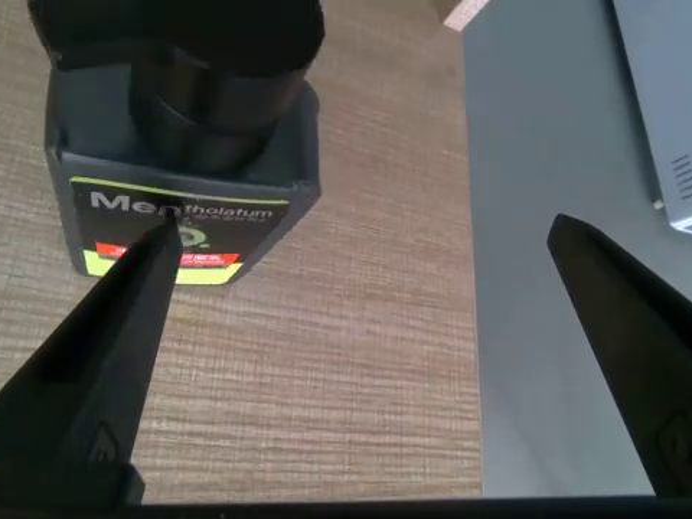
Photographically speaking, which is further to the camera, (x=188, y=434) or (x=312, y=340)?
(x=312, y=340)

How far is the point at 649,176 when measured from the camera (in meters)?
1.799

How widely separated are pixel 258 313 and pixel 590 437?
4.584ft

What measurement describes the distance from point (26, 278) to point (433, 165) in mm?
202

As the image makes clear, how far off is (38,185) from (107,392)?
0.433 ft

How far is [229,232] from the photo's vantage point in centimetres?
12.7

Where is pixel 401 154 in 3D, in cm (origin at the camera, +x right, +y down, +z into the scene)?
(3.0, -5.7, 25.7)

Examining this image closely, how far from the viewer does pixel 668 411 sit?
82mm

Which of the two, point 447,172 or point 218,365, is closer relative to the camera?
point 218,365

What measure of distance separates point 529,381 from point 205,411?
1.256m

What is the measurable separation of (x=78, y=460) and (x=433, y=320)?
0.188 meters

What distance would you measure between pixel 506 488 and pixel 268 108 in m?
1.255

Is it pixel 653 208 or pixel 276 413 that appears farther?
pixel 653 208

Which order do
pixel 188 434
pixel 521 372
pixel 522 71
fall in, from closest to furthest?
1. pixel 188 434
2. pixel 521 372
3. pixel 522 71

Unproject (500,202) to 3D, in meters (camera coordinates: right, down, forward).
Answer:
(0.460, -0.171, 1.414)

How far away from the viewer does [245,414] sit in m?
0.181

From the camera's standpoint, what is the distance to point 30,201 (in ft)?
0.549

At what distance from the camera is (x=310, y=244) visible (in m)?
0.216

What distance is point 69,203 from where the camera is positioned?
0.348ft

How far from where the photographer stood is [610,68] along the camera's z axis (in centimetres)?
195.3

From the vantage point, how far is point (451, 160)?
10.76 inches

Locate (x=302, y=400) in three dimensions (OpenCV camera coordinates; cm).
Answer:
(-1.9, 5.8, 19.3)

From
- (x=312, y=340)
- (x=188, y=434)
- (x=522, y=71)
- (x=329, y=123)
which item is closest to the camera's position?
(x=188, y=434)
